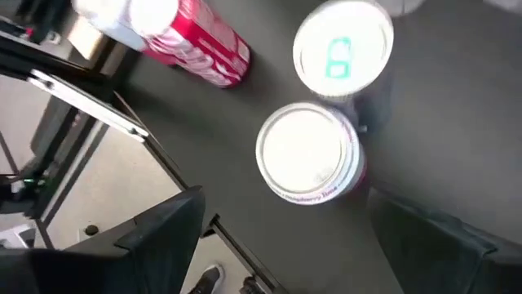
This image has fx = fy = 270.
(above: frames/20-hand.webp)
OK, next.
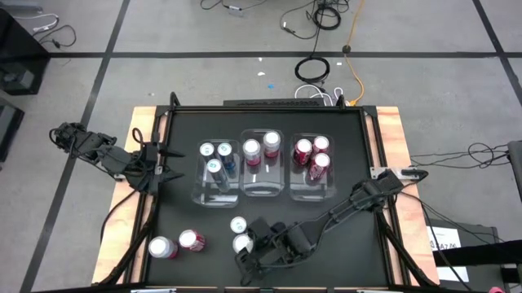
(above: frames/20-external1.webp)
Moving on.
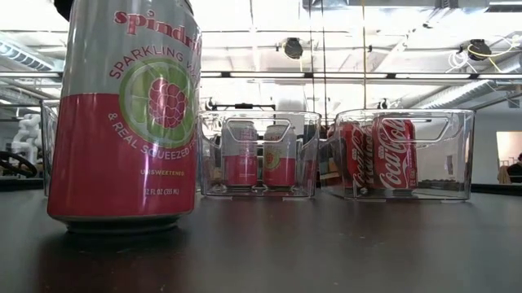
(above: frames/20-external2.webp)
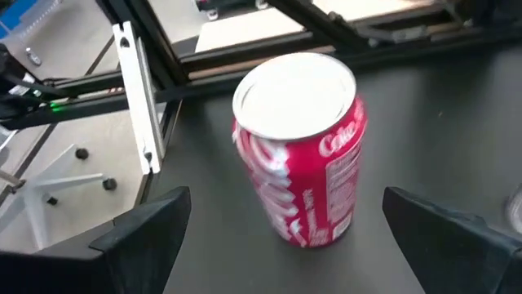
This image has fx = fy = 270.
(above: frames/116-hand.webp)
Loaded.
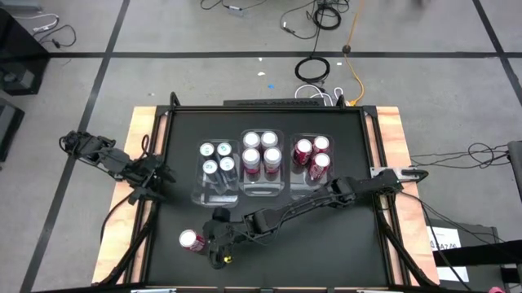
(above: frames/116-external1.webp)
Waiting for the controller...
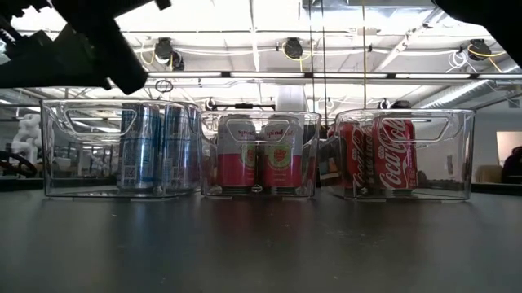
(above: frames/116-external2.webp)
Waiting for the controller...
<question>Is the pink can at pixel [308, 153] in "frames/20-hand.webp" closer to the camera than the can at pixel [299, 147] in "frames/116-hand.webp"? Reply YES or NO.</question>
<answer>NO.</answer>
